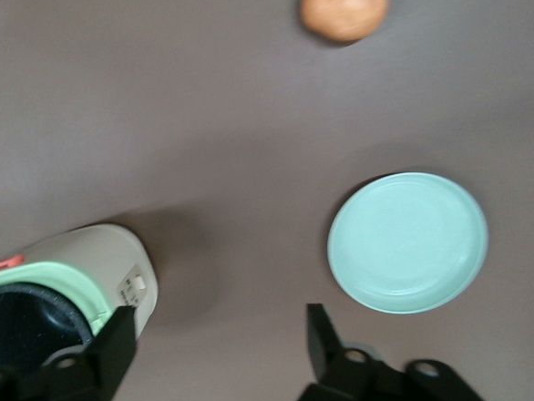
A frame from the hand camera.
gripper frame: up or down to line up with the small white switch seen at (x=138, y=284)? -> Down.
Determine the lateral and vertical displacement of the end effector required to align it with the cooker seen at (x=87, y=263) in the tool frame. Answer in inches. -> Left: 6.5 in, then down: 2.3 in.
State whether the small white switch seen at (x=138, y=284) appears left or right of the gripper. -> Left.
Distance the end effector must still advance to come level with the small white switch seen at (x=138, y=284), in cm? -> 27.8 cm.
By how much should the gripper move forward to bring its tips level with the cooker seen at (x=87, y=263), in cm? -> 21.9 cm.
